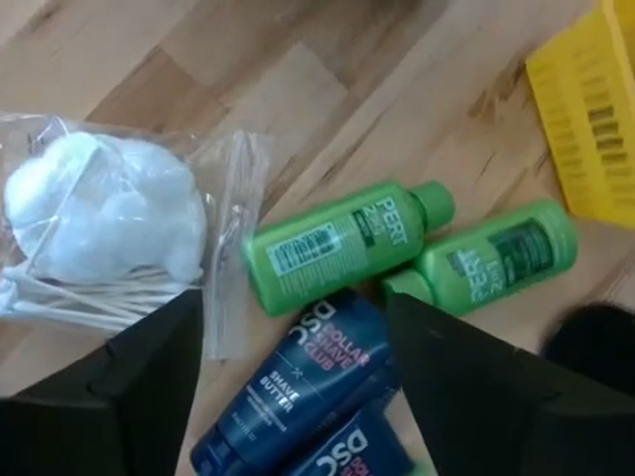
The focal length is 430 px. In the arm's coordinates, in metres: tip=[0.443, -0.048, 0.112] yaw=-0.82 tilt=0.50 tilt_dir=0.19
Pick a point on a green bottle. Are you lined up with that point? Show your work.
Green bottle: pixel (322, 250)
Where the gripper would land: (222, 297)
Error right in the image ≈ 0.037 m
Error up in the image ≈ 0.020 m
Image right, in the arm's axes = (cos(yaw), sin(yaw)) = (cos(-0.82), sin(-0.82)) = (0.682, -0.731)
Image up, in the arm's axes = (-sin(yaw), cos(yaw)) = (0.731, 0.682)
Move = error right × image right + error up × image up = 0.037 × (0.682, -0.731) + 0.020 × (0.731, 0.682) = (0.040, -0.013) m
Goal = tip + move = (0.443, -0.048) + (0.040, -0.013) = (0.483, -0.061) m
Length of the move = √(0.040² + (-0.013)²) = 0.042 m
Lined up (within 0.02 m)? 0.042 ≥ 0.02, so no
